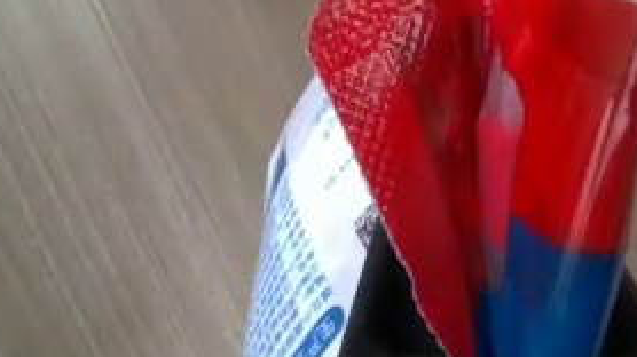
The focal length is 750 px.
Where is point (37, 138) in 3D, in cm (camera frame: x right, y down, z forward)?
(-12.4, -1.8, 34.9)

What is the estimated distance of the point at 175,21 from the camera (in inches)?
15.25

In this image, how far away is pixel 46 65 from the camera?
0.357m

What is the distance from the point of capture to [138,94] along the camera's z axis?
37.1 cm

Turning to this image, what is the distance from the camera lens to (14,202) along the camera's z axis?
0.339m

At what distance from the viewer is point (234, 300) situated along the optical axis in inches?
14.40

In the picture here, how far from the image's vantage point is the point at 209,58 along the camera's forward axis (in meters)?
0.390

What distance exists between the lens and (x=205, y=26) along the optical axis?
15.47 inches

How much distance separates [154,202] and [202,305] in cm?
5.4

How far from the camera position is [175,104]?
37.7cm

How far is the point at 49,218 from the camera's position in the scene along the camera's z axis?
0.343 m

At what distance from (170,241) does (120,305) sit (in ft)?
0.120

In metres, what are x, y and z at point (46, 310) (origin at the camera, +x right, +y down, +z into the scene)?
(-0.115, 0.056, 0.334)

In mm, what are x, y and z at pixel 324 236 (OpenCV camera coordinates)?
(1, 10, 135)
